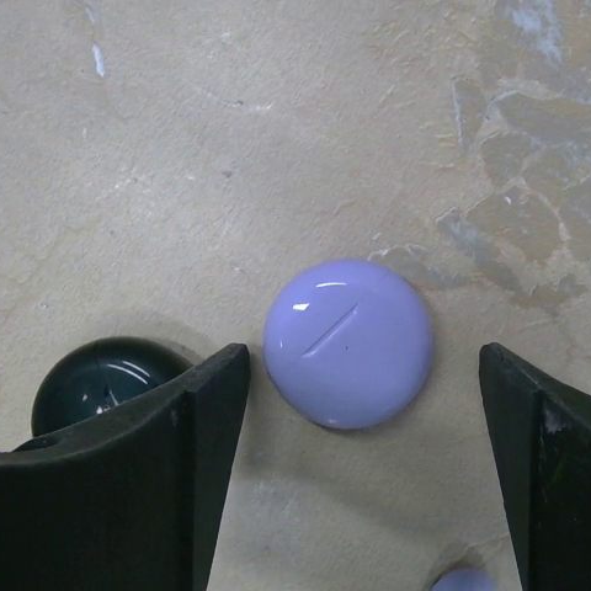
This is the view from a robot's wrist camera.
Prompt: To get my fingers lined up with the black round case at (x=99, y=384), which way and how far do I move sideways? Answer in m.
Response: 0.074 m left.

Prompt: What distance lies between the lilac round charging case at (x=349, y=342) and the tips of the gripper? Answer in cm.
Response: Approx. 1.4 cm.

